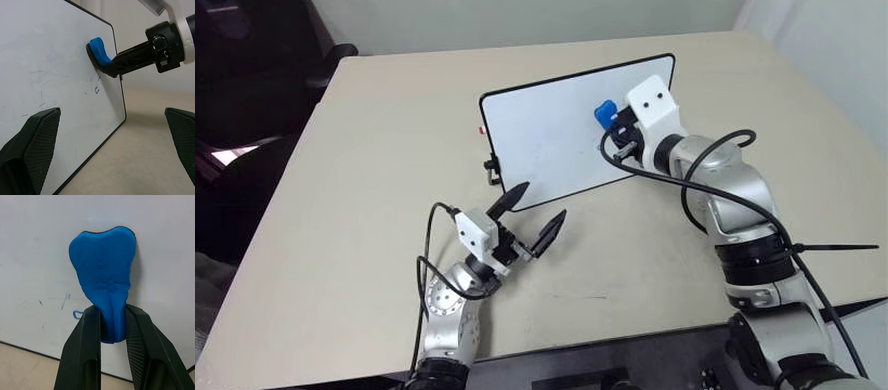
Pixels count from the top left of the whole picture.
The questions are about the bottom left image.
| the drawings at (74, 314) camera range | 0.144 metres |
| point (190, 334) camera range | 0.132 metres |
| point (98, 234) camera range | 0.084 metres |
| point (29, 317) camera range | 0.157 metres |
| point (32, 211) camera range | 0.097 metres |
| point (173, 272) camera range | 0.104 metres |
